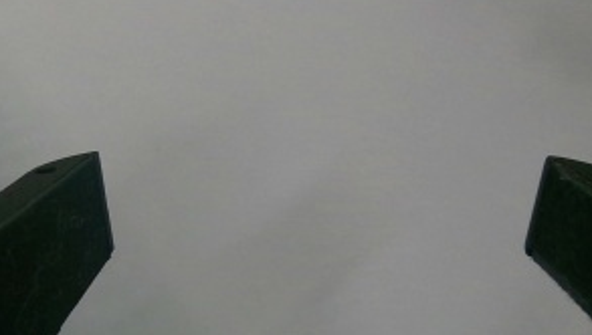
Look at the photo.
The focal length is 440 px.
Operator: For this image, determine the depth of point 53,95. [inches]
Robot: Around 9.8 inches.
Operator: I want to know how far point 199,315 is from the camera. [inches]
Robot: Around 7.4 inches.
Operator: What's the distance between point 522,19 and point 199,315 (inches)?
Robot: Around 11.8 inches.
Operator: the depth at point 522,19 (inches)?
Robot: Around 12.6 inches.
Operator: How far is point 205,301 away from point 518,116 (inches)?
Robot: Around 8.4 inches.
Operator: How far from the camera would you say point 205,301 is (inches)?
Robot: Around 7.6 inches.
Operator: Between point 255,229 and point 518,116, which is at greater depth?
Robot: Point 518,116.
